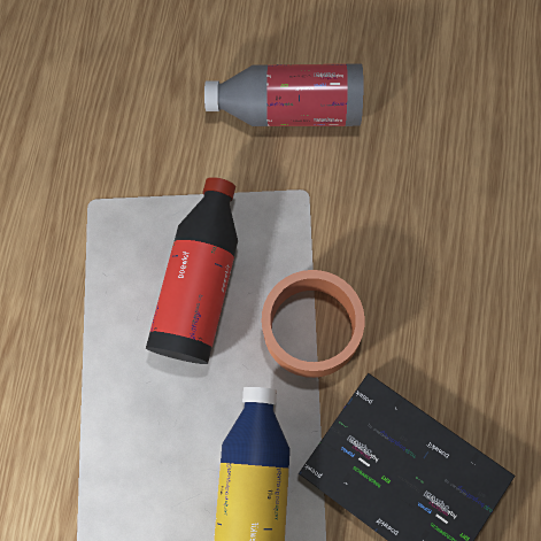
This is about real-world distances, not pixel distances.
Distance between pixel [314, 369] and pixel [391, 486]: 12.1 cm
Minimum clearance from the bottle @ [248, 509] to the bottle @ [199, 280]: 4.0 cm
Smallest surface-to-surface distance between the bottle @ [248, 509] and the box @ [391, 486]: 0.9 cm
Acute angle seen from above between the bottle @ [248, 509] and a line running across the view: 86 deg
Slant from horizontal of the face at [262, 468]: 16 deg
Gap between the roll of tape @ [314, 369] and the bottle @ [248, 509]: 2.3 cm
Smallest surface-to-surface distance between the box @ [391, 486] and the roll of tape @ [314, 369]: 2.1 cm
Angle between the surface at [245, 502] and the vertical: 82 deg
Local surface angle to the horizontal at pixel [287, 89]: 15 deg
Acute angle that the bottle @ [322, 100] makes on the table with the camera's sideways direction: 1 deg
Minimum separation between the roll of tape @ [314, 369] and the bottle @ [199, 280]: 3.9 cm
